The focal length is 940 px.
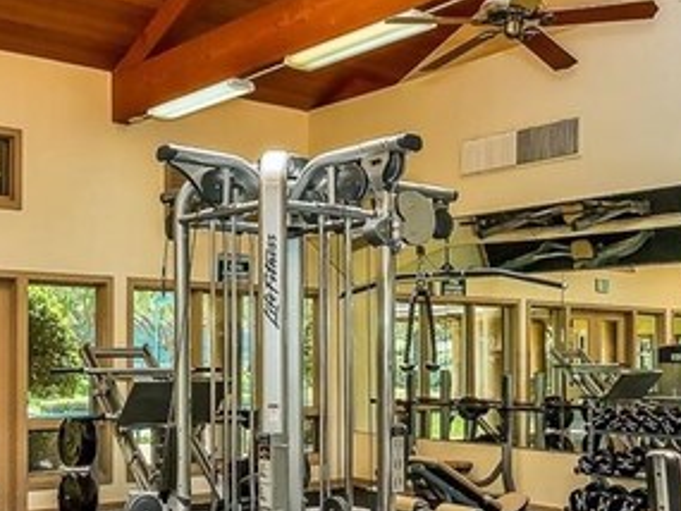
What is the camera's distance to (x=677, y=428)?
702 cm

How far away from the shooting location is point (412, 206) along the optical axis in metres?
3.96

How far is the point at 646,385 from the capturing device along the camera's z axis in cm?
719

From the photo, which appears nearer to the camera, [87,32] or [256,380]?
[256,380]

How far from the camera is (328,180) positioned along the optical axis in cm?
401

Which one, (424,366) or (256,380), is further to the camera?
(424,366)

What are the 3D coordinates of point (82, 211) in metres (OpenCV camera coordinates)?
(-2.23, -0.38, 8.00)

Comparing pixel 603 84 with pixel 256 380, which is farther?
pixel 603 84

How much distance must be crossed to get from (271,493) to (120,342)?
5.01 metres

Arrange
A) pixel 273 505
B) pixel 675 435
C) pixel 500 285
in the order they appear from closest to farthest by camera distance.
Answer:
pixel 273 505
pixel 675 435
pixel 500 285

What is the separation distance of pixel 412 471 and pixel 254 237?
2.71 metres

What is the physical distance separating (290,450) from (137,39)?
539 centimetres

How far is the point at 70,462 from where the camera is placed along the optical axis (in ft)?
23.7

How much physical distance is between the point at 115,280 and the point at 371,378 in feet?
9.04

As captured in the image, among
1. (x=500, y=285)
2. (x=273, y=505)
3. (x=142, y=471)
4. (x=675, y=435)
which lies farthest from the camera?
(x=500, y=285)

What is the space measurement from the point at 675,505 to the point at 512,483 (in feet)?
8.93

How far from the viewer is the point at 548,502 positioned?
26.1 ft

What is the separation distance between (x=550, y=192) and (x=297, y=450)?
16.2 ft

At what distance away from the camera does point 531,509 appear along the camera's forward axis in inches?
313

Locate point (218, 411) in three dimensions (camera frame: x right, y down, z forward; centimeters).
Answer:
(-57, 73, 426)

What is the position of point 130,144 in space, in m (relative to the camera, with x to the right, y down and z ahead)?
(-1.89, -0.99, 8.37)

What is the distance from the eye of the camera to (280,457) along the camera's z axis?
3.44 m

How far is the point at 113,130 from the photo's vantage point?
8288mm
